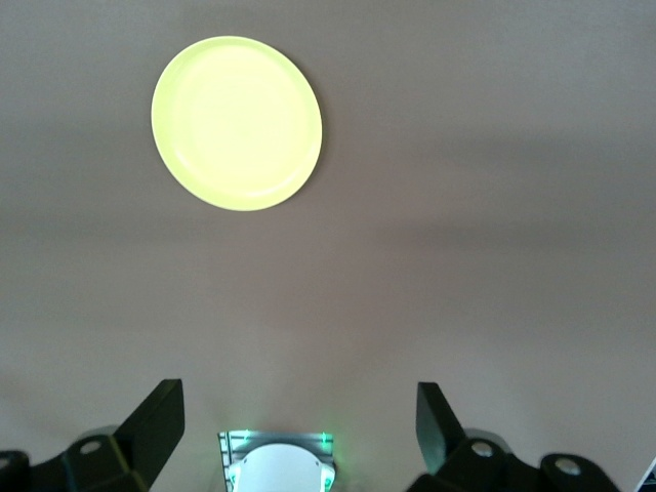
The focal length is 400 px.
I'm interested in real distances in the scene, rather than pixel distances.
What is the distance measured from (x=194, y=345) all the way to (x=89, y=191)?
25.6 cm

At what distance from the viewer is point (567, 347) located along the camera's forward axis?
1.922ft

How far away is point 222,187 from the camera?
1.547 ft

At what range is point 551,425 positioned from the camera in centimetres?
66.0

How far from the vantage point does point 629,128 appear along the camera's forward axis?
0.445 meters

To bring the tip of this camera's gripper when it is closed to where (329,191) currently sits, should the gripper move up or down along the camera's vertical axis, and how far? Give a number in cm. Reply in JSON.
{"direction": "up", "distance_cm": 12.8}

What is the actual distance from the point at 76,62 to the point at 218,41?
15.8 centimetres

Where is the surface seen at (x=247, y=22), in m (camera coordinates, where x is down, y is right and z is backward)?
(-0.229, -0.084, -0.400)

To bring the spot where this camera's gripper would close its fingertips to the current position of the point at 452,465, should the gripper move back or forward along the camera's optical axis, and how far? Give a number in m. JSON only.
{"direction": "back", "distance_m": 0.064}

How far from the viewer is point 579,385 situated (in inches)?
24.38

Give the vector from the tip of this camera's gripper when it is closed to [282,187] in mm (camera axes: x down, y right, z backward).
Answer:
(-131, -46, -305)

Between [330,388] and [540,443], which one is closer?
[330,388]

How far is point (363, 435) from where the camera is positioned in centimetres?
67.1

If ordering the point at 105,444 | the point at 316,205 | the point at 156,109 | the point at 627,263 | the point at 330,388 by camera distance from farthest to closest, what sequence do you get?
1. the point at 330,388
2. the point at 627,263
3. the point at 316,205
4. the point at 156,109
5. the point at 105,444

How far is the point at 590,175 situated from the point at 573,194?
0.090ft

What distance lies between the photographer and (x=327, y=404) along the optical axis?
639 mm

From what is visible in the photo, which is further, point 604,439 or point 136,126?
point 604,439

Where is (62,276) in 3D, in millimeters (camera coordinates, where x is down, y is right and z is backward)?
(39, -365, -533)

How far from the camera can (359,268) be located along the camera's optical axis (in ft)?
1.727

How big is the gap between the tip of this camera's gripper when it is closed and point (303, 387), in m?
0.488

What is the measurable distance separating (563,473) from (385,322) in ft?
1.557

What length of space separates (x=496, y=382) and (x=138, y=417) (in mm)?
611

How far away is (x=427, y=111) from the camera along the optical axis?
438mm

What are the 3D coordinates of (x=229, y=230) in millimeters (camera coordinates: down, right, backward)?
(-22, -129, -503)

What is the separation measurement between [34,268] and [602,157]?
2.399ft

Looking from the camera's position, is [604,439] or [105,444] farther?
[604,439]

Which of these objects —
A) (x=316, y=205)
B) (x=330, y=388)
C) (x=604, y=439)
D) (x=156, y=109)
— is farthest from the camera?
(x=604, y=439)
